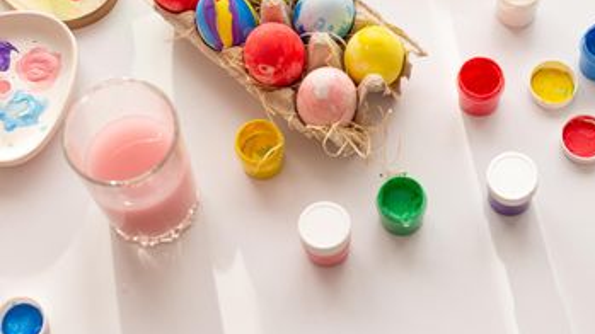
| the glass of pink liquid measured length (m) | 0.122 |
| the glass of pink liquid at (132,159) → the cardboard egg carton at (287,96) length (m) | 0.127 |
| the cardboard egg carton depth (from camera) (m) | 1.051 |
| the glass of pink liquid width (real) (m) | 0.076 |
